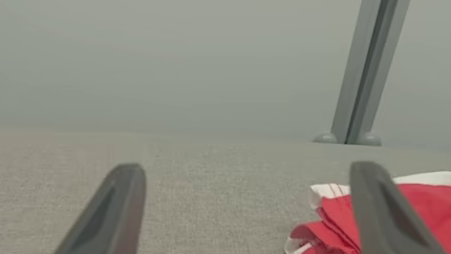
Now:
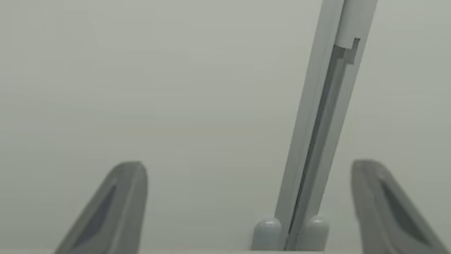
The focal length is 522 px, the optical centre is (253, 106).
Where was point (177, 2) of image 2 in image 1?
out of view
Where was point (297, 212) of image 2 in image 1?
[353, 121]
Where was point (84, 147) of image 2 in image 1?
[168, 57]
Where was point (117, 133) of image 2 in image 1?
[196, 46]
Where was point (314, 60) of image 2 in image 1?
out of view
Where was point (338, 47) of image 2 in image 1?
out of view
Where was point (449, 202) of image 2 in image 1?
out of view
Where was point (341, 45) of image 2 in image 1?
out of view
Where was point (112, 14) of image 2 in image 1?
out of view
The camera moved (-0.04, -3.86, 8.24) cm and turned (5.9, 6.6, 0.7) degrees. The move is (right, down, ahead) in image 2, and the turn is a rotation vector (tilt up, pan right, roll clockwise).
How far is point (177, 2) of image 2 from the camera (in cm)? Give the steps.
Match in image 1: out of view, so can't triangulate
Estimated depth ≈ 56.5 cm
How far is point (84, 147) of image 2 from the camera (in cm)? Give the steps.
Match in image 1: (168, 57)
Lens distortion: small
Corrected for the turn = (168, 57) rotated by (-5.9, -6.6, -0.7) degrees = (105, 112)
Disparity in y = 112 - 147 = -35 px
Pixels from centre = 112 - 106 = 6 px
Depth = (focal length × move down - pixels from centre × move ahead) / disparity = (522 × (-3.86) - 6 × 8.24) / (-35) = (-2014.92 - 49.44) / (-35) = -2064.36 / (-35) = 59.0 cm
